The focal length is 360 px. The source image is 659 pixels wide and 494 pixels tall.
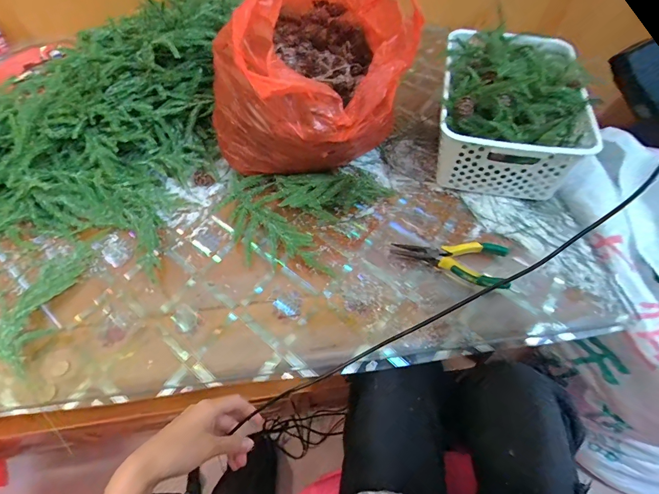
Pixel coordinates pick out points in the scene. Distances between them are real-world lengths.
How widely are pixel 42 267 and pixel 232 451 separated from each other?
393 millimetres

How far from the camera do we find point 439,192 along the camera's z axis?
1.939ft

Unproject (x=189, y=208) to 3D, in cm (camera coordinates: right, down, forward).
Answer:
(-22.2, -6.1, 57.8)

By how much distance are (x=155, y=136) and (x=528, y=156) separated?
58.4 cm

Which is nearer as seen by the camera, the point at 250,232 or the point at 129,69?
the point at 250,232

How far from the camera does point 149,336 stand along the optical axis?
18.49 inches

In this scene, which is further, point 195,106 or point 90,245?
point 195,106

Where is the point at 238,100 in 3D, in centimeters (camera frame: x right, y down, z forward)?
(-12.3, -19.8, 49.3)

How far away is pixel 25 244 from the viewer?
54.5 cm

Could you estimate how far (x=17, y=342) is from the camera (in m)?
0.45

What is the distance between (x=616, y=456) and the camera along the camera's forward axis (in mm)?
753

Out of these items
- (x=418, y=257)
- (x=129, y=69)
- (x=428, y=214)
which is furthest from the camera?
(x=129, y=69)

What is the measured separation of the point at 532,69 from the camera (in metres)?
0.55

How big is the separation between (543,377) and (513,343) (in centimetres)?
8.7

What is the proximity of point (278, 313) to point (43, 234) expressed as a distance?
393 millimetres

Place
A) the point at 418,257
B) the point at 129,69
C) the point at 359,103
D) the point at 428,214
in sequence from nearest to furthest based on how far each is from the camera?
the point at 359,103
the point at 418,257
the point at 428,214
the point at 129,69

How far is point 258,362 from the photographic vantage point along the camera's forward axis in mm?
454

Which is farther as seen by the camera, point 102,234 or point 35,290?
point 102,234

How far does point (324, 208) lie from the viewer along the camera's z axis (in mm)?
574

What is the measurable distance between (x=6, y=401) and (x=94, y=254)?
20.4 cm

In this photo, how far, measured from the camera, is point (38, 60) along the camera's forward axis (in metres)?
0.80

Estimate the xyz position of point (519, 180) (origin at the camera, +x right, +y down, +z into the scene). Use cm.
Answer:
(28.0, -9.9, 53.9)

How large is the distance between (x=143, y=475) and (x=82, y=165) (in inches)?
19.32
